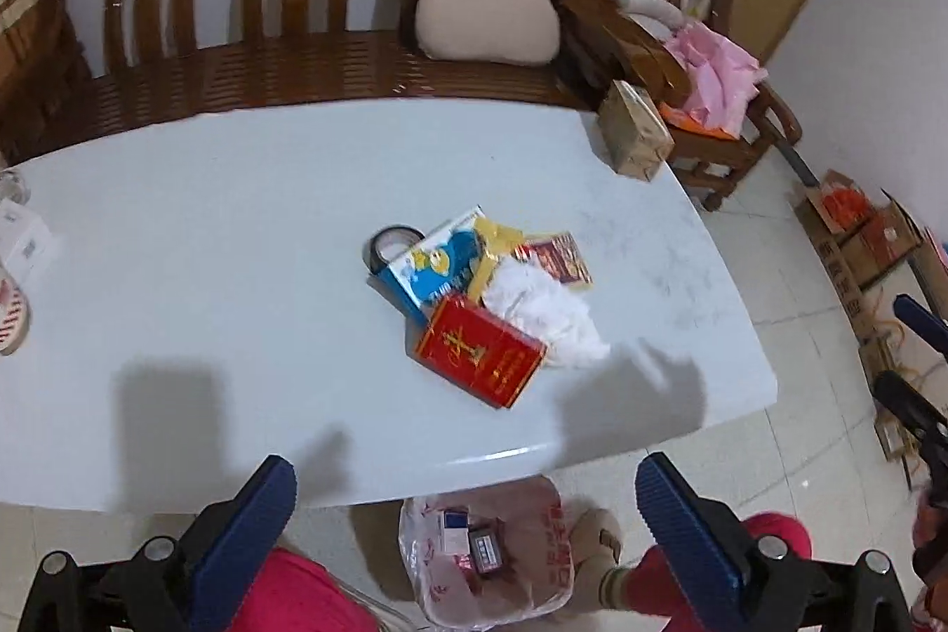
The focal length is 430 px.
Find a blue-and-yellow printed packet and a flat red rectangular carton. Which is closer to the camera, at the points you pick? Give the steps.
Blue-and-yellow printed packet: pixel (439, 264), depth ≈ 35.9 cm
Flat red rectangular carton: pixel (478, 350), depth ≈ 32.2 cm
Depths: 32.2 < 35.9
Answer: flat red rectangular carton
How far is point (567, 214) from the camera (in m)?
0.46
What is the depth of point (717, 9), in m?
1.05
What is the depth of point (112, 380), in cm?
28.3
